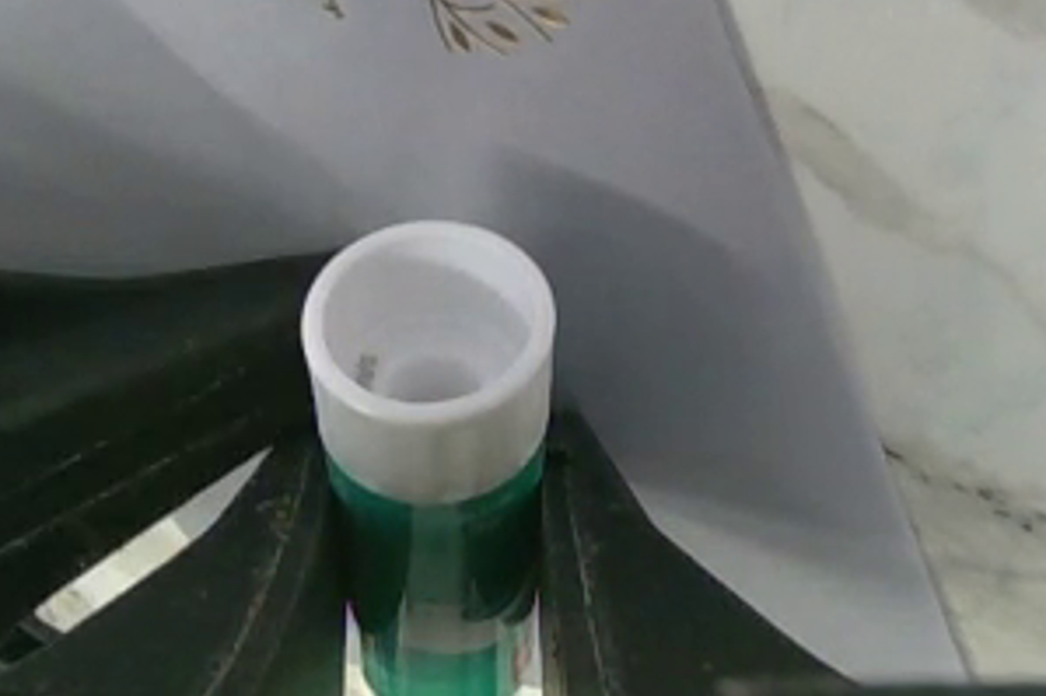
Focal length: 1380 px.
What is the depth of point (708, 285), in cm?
12.8
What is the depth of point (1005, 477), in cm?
12.8
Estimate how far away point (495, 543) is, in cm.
12.1
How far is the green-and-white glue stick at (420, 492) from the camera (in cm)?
11.8
